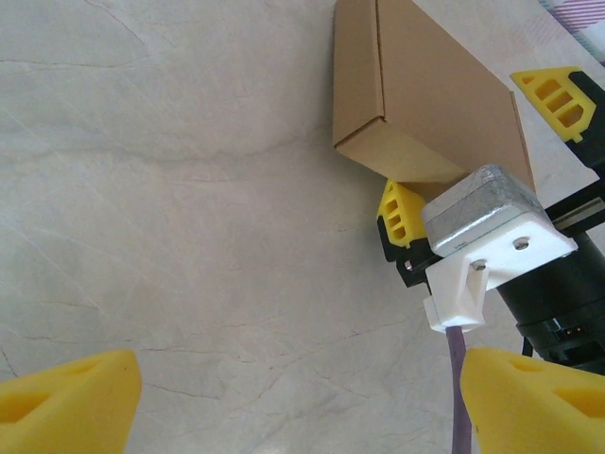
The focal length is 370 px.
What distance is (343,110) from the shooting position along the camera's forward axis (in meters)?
0.24

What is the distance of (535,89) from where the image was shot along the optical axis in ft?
0.67

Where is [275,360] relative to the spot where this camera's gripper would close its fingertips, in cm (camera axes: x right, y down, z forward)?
(-1.5, 5.2, 15.0)

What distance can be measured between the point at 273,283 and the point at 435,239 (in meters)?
0.12

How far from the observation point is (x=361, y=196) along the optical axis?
0.30m

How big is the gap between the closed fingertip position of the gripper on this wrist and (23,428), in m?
0.06

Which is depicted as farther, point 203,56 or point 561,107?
point 203,56

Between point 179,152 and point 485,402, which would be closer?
point 485,402

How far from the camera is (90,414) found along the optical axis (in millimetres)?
73

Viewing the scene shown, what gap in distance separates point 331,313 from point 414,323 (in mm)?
94

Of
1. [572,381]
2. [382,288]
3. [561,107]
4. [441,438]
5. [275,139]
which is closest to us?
[572,381]

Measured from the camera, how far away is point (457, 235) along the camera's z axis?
0.16 m

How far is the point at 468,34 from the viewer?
0.41 metres

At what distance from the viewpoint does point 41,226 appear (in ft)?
0.58

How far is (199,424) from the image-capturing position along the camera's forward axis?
0.21 meters

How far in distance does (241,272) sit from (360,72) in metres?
0.15

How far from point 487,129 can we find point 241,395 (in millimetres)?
274

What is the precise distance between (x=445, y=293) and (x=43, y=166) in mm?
201

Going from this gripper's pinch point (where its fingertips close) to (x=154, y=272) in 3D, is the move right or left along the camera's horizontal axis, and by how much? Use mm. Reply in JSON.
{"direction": "left", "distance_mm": 80}

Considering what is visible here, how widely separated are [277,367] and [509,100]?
0.33m

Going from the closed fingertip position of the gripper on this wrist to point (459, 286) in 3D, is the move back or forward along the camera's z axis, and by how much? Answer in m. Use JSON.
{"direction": "forward", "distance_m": 0.071}

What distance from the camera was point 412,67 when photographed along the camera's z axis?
0.829 ft

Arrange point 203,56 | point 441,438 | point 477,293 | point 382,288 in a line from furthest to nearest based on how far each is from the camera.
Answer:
point 441,438 > point 382,288 > point 203,56 > point 477,293

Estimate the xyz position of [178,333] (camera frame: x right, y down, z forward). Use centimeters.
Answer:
(-6.7, 6.0, 21.0)

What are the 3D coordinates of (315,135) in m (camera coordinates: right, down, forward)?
(0.014, -0.069, 0.276)

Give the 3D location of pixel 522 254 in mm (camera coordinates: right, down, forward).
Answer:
(104, 12, 170)

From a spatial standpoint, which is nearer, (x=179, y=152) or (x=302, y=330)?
(x=179, y=152)
